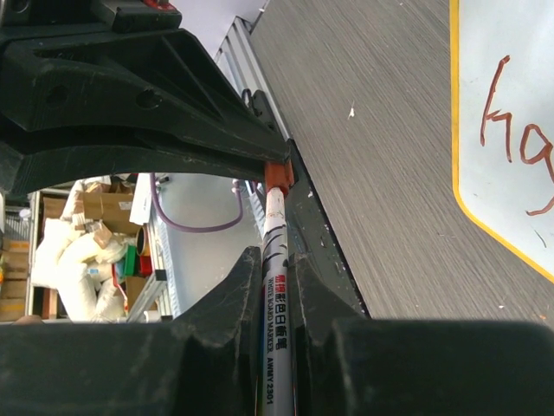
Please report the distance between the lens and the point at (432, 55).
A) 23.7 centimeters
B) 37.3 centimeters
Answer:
B) 37.3 centimeters
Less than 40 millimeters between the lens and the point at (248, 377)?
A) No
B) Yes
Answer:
A) No
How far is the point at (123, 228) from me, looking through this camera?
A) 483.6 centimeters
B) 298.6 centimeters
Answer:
B) 298.6 centimeters
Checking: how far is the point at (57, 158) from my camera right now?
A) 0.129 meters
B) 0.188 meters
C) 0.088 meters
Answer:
A) 0.129 meters
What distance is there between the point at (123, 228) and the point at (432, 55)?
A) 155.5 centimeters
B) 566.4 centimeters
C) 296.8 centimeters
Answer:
C) 296.8 centimeters
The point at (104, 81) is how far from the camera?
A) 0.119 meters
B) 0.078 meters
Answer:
A) 0.119 meters
